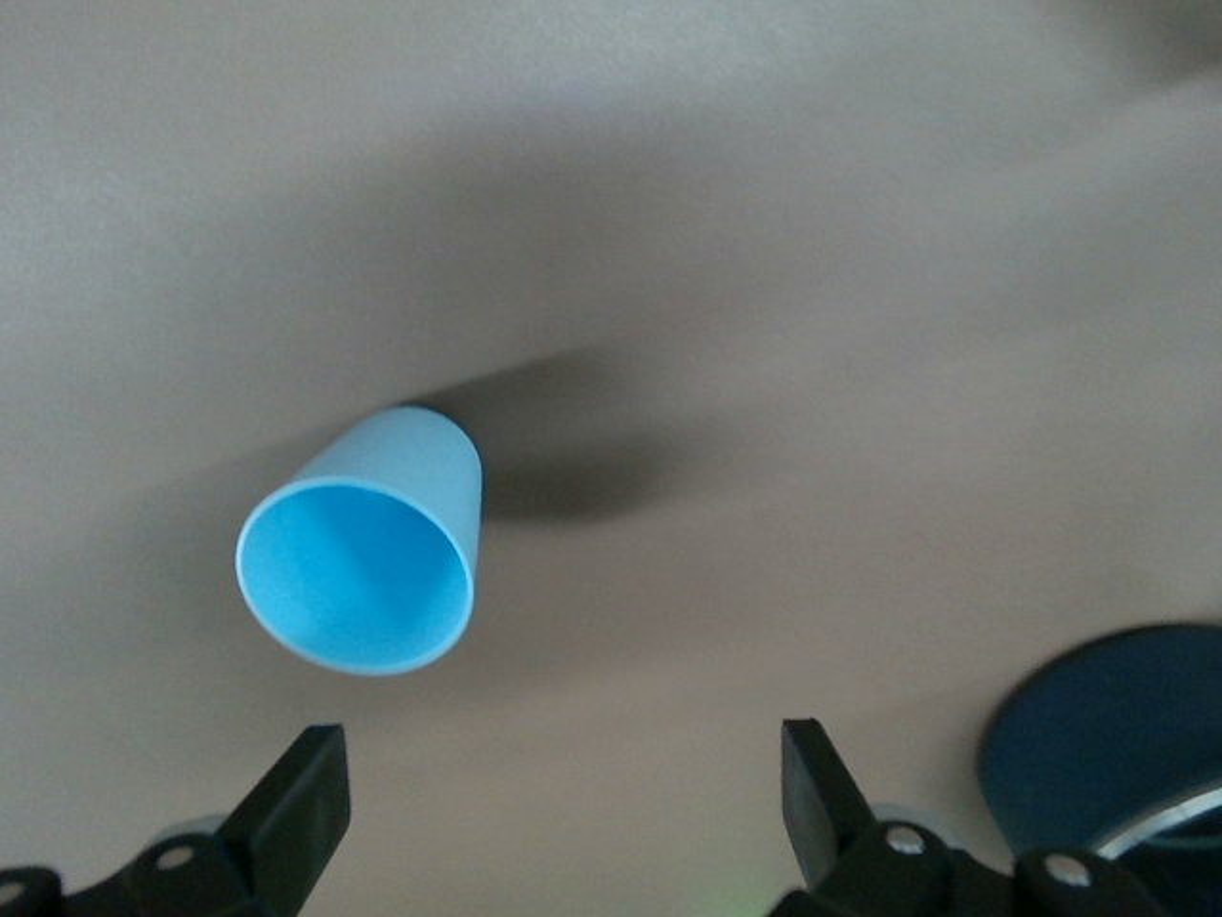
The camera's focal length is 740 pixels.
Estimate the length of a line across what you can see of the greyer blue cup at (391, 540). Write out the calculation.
Actual size ~ 7.3 cm
Edge pixels: (241, 531), (475, 546)
Apparent size = sqrt((475 - 241)**2 + (546 - 531)**2) = 234 px
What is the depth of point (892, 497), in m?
0.319
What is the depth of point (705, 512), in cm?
32.3
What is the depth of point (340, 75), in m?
0.244
